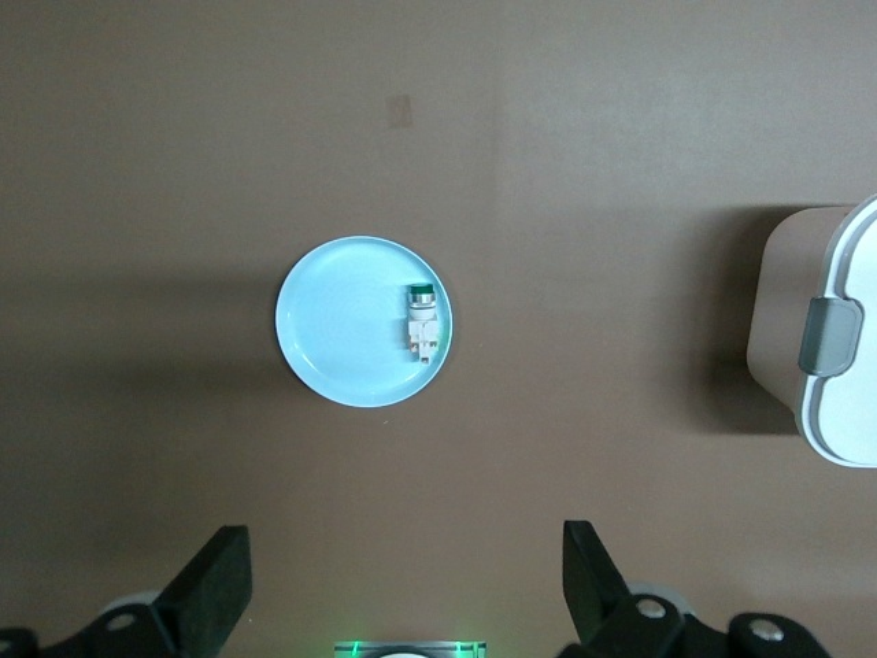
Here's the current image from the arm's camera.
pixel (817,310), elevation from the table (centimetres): 14.5
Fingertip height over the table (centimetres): 41.8
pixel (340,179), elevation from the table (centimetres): 0.0
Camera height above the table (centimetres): 56.1
